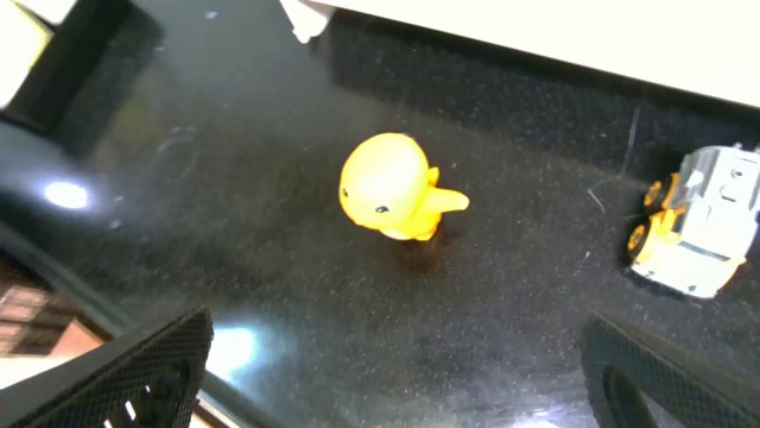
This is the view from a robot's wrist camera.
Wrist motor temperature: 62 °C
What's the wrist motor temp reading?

The wrist motor is reading 62 °C.

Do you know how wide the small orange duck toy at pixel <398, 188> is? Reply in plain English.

0.065 m

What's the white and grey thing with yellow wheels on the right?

It looks like a small toy vehicle.

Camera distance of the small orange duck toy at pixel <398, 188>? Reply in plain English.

Depth: 0.260 m.

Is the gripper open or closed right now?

The gripper is open, with its two fingers spread apart.

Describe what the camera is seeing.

A gripper with two dark fingers is above a shiny black speckled surface holding a small yellow-orange figurine and a white and yellow toy vehicle, with a white object along the top edge.

